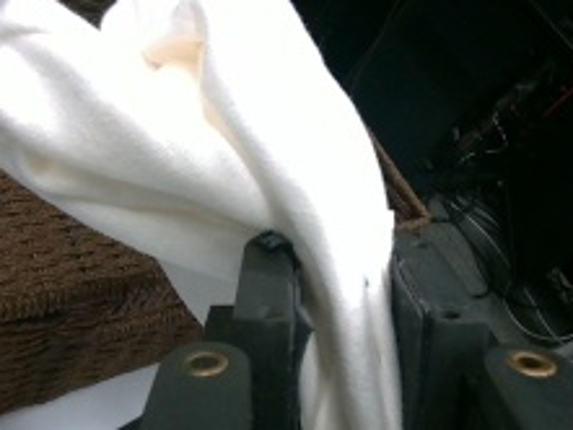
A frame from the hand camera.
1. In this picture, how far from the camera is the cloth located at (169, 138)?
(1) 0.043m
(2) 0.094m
2
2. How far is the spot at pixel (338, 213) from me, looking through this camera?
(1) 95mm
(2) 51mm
1
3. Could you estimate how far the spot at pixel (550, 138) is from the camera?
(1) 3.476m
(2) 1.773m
2
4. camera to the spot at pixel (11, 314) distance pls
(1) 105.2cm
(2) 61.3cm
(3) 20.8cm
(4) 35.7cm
3
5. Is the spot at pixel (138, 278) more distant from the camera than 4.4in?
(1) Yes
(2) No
1
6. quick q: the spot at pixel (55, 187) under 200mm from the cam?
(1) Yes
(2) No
1
